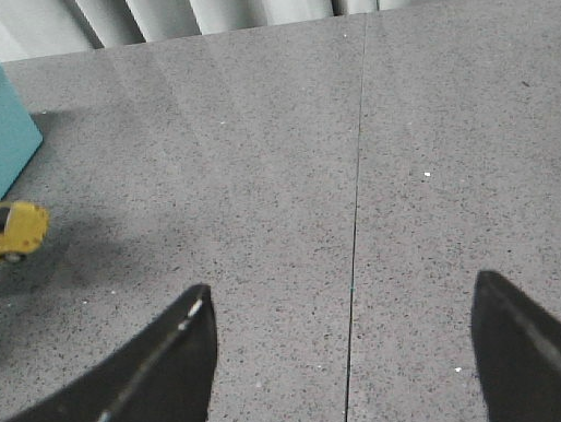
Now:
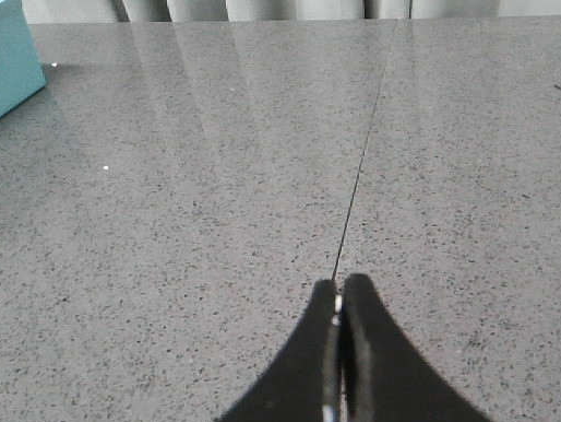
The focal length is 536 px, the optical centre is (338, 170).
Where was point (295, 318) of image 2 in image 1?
[324, 371]
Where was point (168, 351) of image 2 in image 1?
[225, 416]
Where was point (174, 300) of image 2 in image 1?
hidden
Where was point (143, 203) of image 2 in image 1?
[169, 268]
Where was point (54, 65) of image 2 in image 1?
[44, 113]
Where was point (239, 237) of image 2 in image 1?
[262, 293]
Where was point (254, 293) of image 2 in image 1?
[286, 350]
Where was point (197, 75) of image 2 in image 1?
[185, 110]
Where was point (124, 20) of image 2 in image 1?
[99, 46]
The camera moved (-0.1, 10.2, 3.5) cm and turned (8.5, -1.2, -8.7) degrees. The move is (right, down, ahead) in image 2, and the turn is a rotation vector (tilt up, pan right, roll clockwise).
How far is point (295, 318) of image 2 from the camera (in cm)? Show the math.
Same point in image 1: (324, 371)
Lens distortion: small
Without the rotation = (324, 371) rotated by (-8.5, 1.2, 8.7) degrees = (296, 463)
Shift in y = 463 - 318 = 145 px
Pixels from centre = 463 - 170 = 293 px
Depth = (focal length · move down - pixels from centre · move ahead) / shift = (536 · 10.2 - 293 · 3.5) / 145 = (5467.2 - 1025.5) / 145 = 4441.7 / 145 = 30.6 cm
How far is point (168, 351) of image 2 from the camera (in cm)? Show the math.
Same point in image 1: (225, 416)
Lens distortion: small
Without the rotation = (225, 416) rotated by (-8.5, 1.2, 8.7) degrees = (183, 497)
Shift in y = 497 - 351 = 146 px
Pixels from centre = 497 - 170 = 327 px
Depth = (focal length · move down - pixels from centre · move ahead) / shift = (536 · 10.2 - 327 · 3.5) / 146 = (5467.2 - 1144.5) / 146 = 4322.7 / 146 = 29.6 cm
